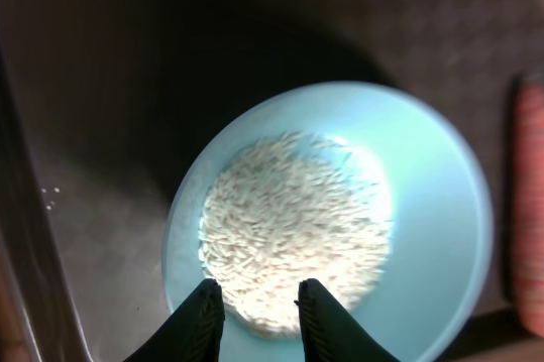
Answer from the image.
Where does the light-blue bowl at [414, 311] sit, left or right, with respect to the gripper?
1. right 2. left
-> 1
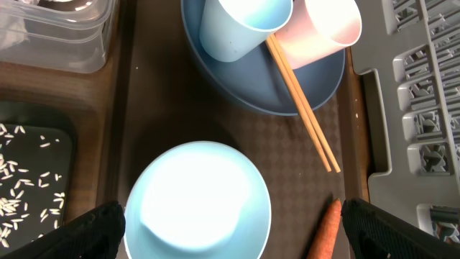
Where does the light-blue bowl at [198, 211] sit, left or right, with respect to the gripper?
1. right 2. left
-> 2
